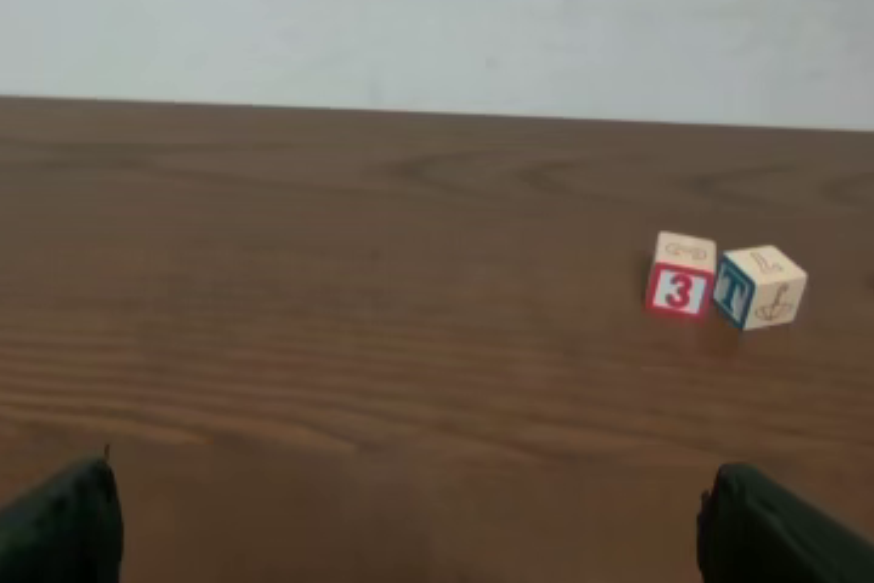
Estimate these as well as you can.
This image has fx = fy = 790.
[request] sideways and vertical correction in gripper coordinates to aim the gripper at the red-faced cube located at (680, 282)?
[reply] You'd move 13.4 centimeters right and 12.9 centimeters down.
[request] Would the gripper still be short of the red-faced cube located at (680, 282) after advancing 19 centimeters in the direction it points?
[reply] Yes
